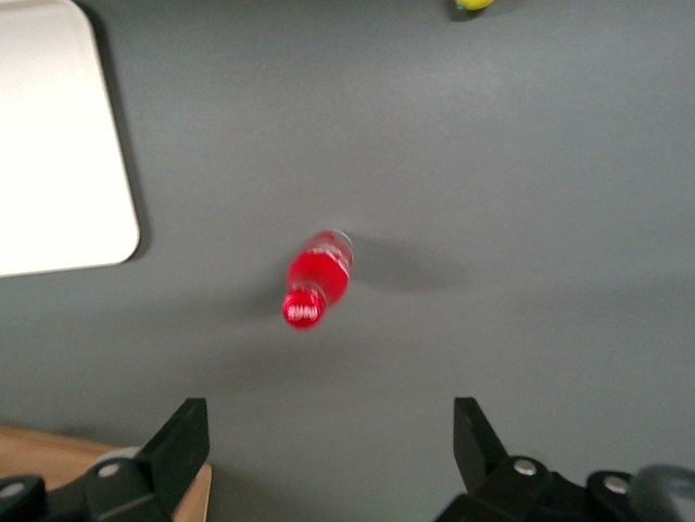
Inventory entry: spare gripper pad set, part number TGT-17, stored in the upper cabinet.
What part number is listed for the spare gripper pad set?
TGT-17
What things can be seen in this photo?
There is a red bottle, part of a white tray-like object, part of a wooden object, a bit of something yellow at the top edge, and two black gripper fingers.
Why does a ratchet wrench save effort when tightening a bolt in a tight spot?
It lets you swing the handle back and forth without taking the wrench off the bolt.
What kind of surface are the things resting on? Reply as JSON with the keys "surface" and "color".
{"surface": "plain flat surface", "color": "grey"}
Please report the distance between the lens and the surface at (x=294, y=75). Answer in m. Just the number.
0.408
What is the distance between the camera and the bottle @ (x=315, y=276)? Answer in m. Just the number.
0.302
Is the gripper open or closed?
It is open
